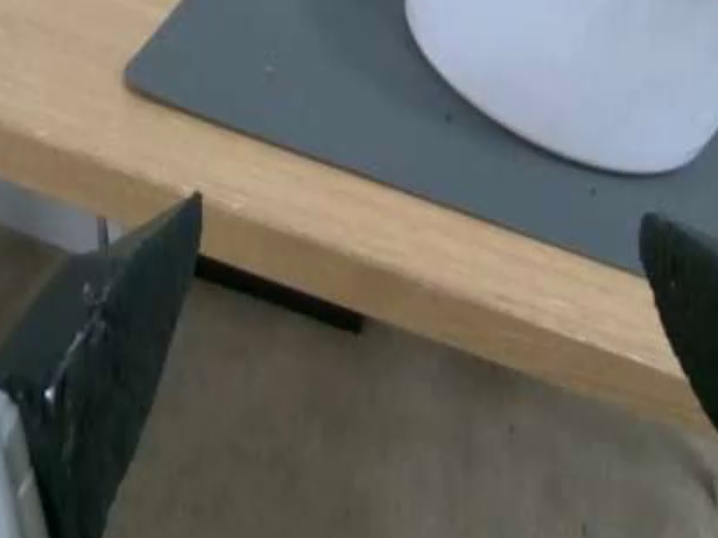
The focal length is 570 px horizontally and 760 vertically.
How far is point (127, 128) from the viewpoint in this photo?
22.8cm

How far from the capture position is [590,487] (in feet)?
3.487

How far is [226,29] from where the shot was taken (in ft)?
0.921

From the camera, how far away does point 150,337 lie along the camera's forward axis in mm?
105

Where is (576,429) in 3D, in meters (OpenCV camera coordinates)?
(0.433, 0.238, 1.134)

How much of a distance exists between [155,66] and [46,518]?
0.657ft

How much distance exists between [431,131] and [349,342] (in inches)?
35.63

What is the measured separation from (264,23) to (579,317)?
18.8 cm

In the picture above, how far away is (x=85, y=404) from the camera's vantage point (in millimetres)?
85

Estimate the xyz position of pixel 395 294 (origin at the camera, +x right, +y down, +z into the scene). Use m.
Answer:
(0.014, 0.007, 0.221)

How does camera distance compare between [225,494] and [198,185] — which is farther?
[225,494]

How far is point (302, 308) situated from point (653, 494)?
0.731m

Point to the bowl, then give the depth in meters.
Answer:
[620,7], 0.217 meters

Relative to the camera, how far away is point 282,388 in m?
1.064

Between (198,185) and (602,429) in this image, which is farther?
(602,429)

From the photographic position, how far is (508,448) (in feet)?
3.525

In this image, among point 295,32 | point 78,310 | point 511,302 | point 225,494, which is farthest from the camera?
point 225,494

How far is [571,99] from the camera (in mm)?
247
